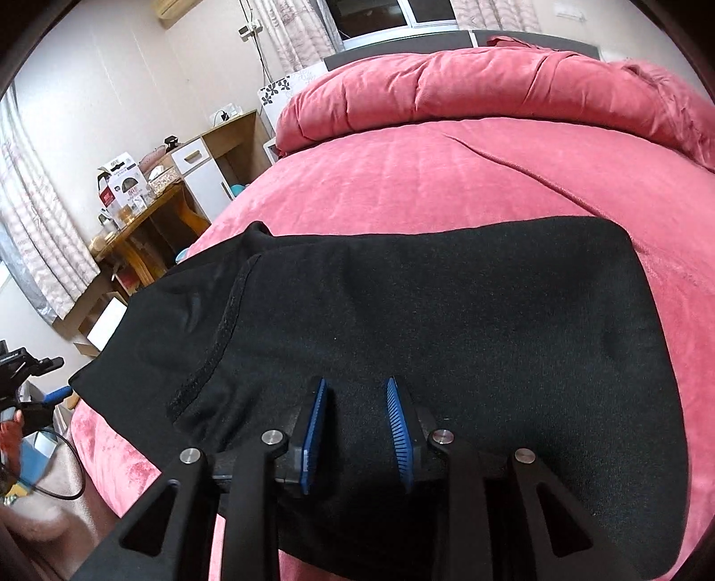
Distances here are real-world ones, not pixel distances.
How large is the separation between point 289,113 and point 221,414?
28.93 inches

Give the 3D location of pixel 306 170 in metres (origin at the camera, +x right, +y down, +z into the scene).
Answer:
(-0.092, -0.263, 0.462)

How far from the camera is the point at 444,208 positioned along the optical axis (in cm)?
22.7

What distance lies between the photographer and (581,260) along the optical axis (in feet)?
0.415

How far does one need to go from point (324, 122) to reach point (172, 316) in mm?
596

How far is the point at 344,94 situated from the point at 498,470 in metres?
0.728

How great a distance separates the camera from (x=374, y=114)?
531 millimetres

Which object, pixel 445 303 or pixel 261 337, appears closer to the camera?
pixel 445 303

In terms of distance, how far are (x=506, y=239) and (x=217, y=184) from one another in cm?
169.4

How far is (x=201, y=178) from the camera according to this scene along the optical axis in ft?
4.128

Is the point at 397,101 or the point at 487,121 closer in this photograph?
the point at 487,121

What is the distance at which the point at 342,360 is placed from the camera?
139mm

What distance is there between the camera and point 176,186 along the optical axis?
1071mm

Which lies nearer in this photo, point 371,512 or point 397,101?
point 371,512

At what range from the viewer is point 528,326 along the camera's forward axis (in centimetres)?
11.6

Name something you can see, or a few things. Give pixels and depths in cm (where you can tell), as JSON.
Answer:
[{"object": "pink bed", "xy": [402, 178], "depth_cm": 30.0}, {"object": "rolled pink duvet", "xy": [491, 85]}, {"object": "black pants", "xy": [425, 322], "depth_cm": 13.6}]

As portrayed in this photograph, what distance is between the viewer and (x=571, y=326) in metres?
0.109

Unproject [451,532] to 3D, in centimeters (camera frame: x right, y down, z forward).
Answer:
(2.1, 4.8, 4.2)
